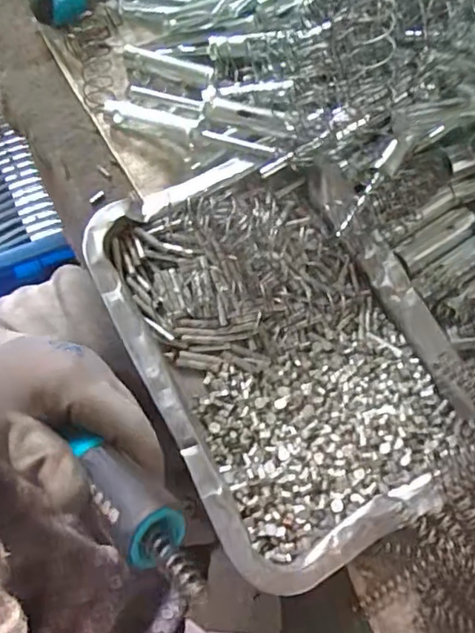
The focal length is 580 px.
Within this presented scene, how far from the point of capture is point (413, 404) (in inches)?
14.50

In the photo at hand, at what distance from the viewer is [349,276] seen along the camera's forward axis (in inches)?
15.79

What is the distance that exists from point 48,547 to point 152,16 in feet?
1.299

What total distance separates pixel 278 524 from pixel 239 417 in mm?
65

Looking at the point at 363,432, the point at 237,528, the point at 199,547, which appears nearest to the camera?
the point at 237,528

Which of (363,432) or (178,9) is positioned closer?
(363,432)

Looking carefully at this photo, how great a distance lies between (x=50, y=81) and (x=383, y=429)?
13.63 inches

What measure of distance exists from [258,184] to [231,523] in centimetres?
21.9

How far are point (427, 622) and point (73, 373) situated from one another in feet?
0.800

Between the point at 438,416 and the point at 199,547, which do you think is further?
the point at 199,547

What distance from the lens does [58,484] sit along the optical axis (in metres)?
0.273

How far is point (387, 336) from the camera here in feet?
1.281

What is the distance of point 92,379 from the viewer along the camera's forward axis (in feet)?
1.000

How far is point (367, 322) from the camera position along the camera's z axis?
1.290 ft

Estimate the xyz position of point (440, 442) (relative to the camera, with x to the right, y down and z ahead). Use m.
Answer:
(0.126, 0.077, 0.367)

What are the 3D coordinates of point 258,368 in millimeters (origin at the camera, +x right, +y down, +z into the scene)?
(14, 34, 375)

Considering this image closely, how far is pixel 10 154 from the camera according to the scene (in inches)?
26.35

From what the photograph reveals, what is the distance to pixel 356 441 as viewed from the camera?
1.165 ft

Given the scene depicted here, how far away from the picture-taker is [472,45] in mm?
385

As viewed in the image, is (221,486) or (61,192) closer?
(221,486)

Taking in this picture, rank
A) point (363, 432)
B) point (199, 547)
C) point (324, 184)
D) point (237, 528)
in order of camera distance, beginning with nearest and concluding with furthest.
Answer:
point (237, 528), point (363, 432), point (324, 184), point (199, 547)

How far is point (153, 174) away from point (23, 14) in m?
0.172

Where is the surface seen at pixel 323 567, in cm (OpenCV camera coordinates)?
(4.6, 13.6, 32.2)
